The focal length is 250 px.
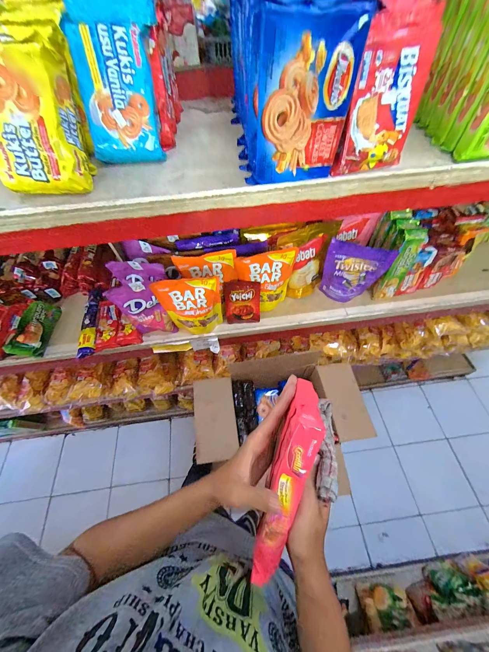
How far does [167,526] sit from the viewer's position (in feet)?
1.05

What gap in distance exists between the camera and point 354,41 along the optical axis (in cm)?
25.4

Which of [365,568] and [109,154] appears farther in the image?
[365,568]

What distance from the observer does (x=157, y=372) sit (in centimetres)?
100.2

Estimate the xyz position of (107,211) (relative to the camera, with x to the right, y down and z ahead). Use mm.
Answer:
(-198, -166, 356)

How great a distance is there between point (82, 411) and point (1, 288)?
2.637 ft

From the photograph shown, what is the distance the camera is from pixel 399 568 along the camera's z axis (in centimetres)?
104.8

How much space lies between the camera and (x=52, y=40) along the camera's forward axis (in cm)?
33.4

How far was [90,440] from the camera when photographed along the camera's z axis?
1344 millimetres

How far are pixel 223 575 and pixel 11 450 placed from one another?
1.61m

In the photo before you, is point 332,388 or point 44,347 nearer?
point 44,347

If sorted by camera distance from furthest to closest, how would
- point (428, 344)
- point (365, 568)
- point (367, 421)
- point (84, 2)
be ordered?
point (365, 568), point (428, 344), point (367, 421), point (84, 2)

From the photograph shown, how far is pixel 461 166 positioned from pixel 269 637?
2.172 feet

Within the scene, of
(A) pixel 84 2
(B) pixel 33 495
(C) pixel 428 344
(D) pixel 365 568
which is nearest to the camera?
(A) pixel 84 2

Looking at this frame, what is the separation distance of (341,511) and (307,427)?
1.31 m

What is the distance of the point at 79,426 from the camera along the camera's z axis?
132.3 centimetres

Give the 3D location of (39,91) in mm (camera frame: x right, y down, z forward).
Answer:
(-268, -307, 321)

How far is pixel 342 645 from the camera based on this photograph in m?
0.26

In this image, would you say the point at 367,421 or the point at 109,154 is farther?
the point at 367,421

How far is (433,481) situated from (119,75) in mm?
1860

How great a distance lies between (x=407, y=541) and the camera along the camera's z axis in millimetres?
1119

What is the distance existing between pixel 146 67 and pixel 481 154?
20.83 inches

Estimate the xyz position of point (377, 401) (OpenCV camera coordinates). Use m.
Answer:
(0.772, 0.437, 1.432)
